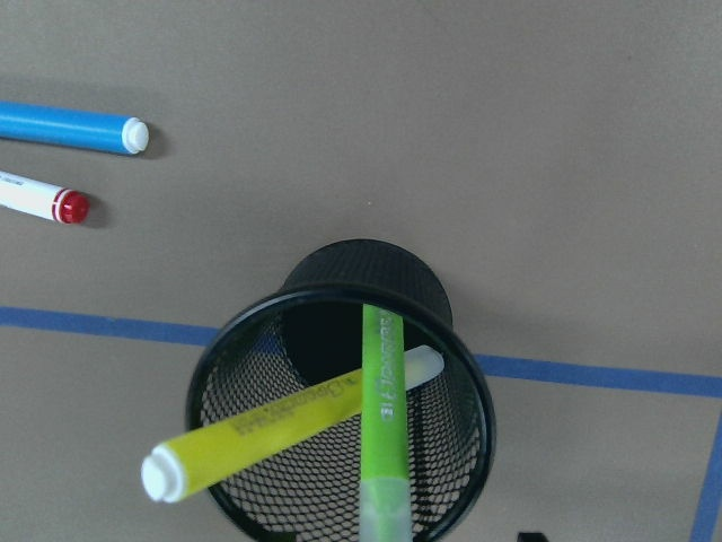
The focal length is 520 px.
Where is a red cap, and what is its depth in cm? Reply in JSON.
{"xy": [73, 206], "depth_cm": 22.9}
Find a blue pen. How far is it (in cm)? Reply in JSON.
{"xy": [106, 132], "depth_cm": 21.9}
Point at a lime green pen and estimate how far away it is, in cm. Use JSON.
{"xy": [385, 508], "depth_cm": 15.1}
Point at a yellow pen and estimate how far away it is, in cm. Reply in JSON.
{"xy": [192, 462], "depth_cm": 13.6}
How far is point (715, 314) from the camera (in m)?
0.227
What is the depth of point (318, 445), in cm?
21.1
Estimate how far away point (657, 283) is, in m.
0.227
